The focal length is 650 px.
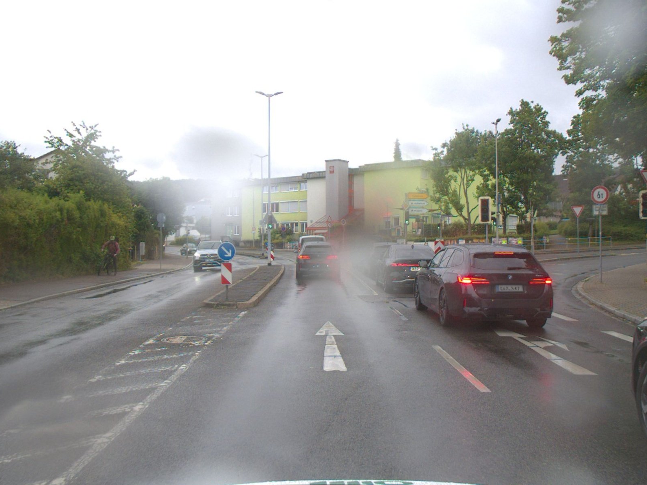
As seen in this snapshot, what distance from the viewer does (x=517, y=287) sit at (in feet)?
36.8

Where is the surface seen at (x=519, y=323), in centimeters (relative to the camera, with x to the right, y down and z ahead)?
(338, 133, 1125)

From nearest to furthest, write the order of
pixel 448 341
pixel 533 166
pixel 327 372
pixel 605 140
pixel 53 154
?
pixel 327 372
pixel 448 341
pixel 605 140
pixel 53 154
pixel 533 166

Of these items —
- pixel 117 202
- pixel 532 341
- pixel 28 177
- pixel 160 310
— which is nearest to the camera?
pixel 532 341

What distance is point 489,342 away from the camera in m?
11.1

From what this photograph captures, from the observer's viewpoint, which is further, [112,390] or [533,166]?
[533,166]

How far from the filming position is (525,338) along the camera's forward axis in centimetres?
1103

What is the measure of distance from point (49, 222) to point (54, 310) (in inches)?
411

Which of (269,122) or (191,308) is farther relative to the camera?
(269,122)

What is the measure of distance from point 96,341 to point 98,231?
2284 cm

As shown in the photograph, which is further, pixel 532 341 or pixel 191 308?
pixel 191 308

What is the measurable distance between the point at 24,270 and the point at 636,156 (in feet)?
71.7

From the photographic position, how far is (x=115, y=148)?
57.6m

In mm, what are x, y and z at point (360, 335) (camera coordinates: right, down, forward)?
(592, 1421, 10432)

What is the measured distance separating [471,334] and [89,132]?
2057 inches

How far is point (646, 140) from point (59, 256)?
73.6 feet

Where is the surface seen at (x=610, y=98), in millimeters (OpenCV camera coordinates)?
(8887, -4239, 20142)

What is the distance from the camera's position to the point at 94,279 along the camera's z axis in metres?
26.4

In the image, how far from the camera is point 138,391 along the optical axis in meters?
6.60

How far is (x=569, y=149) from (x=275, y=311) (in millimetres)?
62282

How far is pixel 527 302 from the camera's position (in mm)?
11234

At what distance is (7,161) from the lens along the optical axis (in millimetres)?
37110

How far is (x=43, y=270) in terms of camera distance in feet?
81.7
